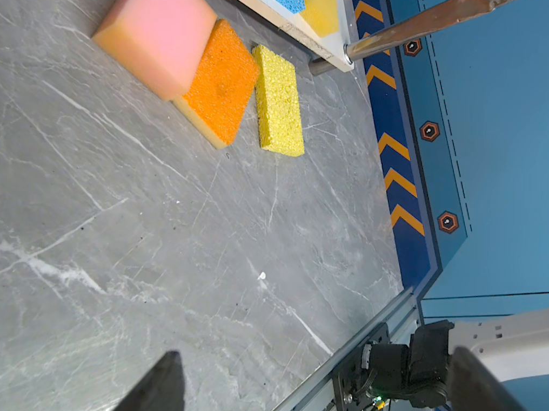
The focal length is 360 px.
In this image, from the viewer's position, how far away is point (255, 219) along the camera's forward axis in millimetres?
406

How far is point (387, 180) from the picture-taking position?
2.782 ft

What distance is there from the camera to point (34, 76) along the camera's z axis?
0.25m

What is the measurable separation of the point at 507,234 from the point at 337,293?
429mm

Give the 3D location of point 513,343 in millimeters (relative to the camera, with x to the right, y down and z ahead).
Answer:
(268, 144, 394)

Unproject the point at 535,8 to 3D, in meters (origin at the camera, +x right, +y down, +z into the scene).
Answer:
(0.534, -0.376, 0.648)

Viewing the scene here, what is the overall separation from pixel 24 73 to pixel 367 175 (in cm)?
57.0

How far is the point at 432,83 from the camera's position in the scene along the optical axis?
775 millimetres

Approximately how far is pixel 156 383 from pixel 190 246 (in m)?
0.25

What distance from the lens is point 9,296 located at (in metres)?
0.23

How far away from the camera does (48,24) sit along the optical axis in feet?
0.84

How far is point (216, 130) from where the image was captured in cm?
34.9

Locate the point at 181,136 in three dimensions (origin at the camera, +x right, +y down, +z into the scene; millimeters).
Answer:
(-82, -61, 339)

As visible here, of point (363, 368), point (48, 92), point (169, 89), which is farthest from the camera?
point (363, 368)

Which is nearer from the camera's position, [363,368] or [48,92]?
[48,92]

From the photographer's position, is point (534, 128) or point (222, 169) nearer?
point (222, 169)

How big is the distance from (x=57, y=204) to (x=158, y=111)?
110mm

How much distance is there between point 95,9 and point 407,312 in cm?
72.1

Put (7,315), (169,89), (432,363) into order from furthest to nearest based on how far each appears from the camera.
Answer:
(432,363) → (169,89) → (7,315)

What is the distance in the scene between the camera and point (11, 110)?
0.24m

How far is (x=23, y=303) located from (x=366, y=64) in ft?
2.68

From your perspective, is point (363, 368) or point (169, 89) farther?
point (363, 368)

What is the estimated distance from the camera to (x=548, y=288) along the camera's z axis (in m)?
0.67
